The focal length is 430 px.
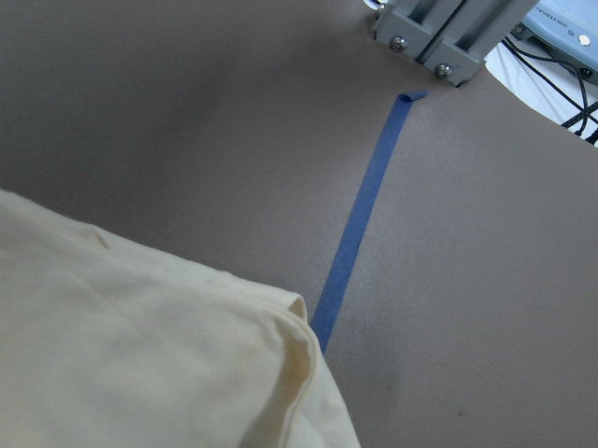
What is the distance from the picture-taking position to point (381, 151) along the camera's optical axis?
0.239 m

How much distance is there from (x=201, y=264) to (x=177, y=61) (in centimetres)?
10.9

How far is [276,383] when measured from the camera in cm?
16.4

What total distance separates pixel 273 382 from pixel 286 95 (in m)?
0.146

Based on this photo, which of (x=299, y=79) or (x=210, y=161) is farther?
(x=299, y=79)

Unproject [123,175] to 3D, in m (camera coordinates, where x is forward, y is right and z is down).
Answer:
(0.186, -0.076, -0.020)

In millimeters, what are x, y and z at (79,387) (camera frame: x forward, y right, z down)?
(143, -73, 55)

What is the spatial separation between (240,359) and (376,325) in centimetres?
6.7

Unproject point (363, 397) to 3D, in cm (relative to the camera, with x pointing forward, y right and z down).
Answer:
(18.3, 2.7, 7.4)

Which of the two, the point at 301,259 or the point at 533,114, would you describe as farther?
the point at 533,114

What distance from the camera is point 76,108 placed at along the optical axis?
0.625 ft

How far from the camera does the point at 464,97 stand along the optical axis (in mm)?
277

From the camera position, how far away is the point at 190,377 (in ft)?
0.507

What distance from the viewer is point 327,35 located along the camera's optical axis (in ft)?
0.854

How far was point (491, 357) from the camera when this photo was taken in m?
0.211

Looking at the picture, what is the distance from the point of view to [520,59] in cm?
50.4

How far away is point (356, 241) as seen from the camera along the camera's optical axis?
0.211 meters

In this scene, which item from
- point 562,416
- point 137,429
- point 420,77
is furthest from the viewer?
point 420,77

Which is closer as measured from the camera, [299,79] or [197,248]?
[197,248]

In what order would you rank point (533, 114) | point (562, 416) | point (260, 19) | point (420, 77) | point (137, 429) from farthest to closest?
point (533, 114)
point (420, 77)
point (260, 19)
point (562, 416)
point (137, 429)

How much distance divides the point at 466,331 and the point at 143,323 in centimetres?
15.0

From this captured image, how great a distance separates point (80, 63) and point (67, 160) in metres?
0.052

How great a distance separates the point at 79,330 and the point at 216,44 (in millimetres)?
159
